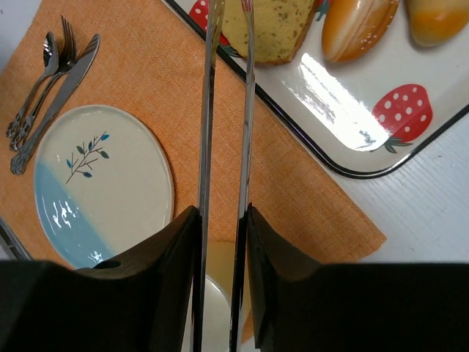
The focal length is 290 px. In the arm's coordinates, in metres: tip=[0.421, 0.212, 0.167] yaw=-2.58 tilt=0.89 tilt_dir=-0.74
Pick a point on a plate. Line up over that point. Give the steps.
Plate: pixel (105, 192)
Where the gripper would land: (272, 192)
Gap right in the picture ≈ -0.203 m
Gap up in the picture ≈ -0.007 m
Picture right, in the arm's axes = (cos(yaw), sin(yaw)) = (cos(-2.58), sin(-2.58)) = (-0.846, -0.533)
Picture up, in the arm's axes = (-sin(yaw), cos(yaw)) = (0.533, -0.846)
Move = gap right × picture right + gap up × picture up = -0.203 × (-0.846, -0.533) + (-0.007) × (0.533, -0.846) = (0.168, 0.114) m
Target = tip + move = (0.421, 0.212) + (0.168, 0.114) = (0.589, 0.326) m
Distance to move = √(0.168² + 0.114²) = 0.203 m
Already lined up (within 0.02 m)? 0.203 ≥ 0.02, so no
